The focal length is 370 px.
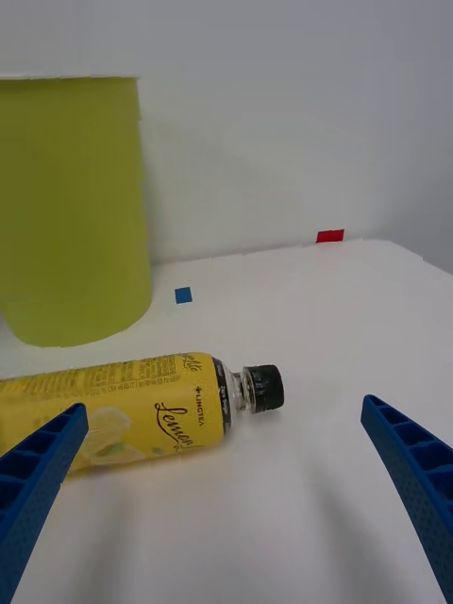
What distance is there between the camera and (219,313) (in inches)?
16.04

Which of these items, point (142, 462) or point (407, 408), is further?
point (407, 408)

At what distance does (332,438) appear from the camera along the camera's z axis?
25.8 centimetres

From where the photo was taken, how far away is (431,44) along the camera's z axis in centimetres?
46.1

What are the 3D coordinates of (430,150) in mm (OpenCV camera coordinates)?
(300, -222, 534)

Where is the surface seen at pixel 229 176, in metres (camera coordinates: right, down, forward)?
(0.006, -0.169, 0.496)

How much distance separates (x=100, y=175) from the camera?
30.4cm

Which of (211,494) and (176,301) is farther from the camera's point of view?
(176,301)

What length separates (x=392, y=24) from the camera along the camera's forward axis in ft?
1.45

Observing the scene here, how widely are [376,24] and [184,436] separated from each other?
0.51 m

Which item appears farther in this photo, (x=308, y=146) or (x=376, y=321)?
(x=308, y=146)

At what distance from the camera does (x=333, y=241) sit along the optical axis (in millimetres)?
579

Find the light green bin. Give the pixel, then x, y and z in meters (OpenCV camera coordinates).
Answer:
(71, 207), at (-0.126, -0.078, 0.300)

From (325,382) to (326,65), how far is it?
0.39 metres

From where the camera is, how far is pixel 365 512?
0.21 m

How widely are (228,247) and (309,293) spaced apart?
0.16 metres

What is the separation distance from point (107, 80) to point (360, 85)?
344 mm

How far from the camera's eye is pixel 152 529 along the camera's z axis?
0.21m
